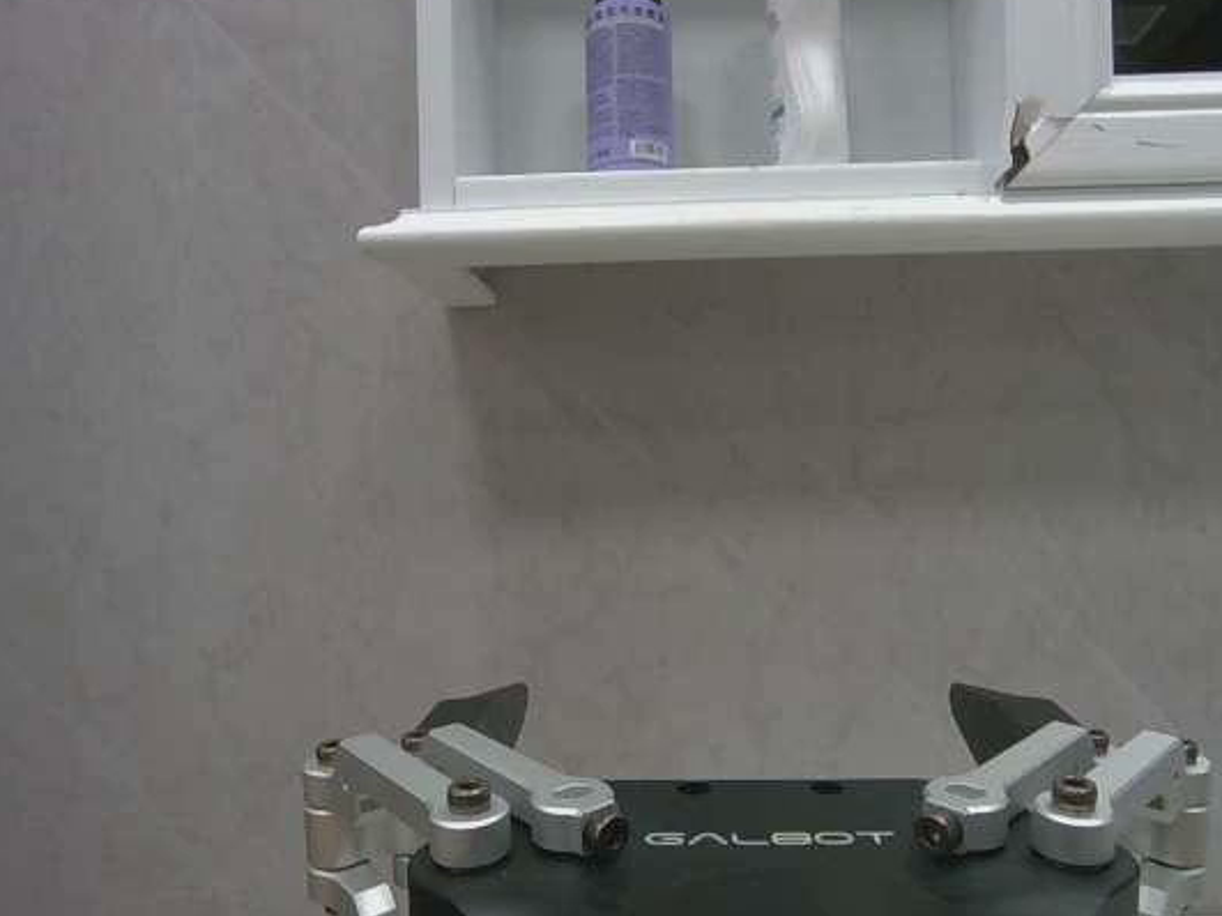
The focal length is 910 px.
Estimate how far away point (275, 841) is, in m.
0.541
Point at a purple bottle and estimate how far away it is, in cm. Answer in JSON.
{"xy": [627, 58], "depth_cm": 44.5}
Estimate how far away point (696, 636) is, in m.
0.531
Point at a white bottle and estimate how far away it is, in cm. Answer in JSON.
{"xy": [802, 42], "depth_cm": 45.3}
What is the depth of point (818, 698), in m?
0.528
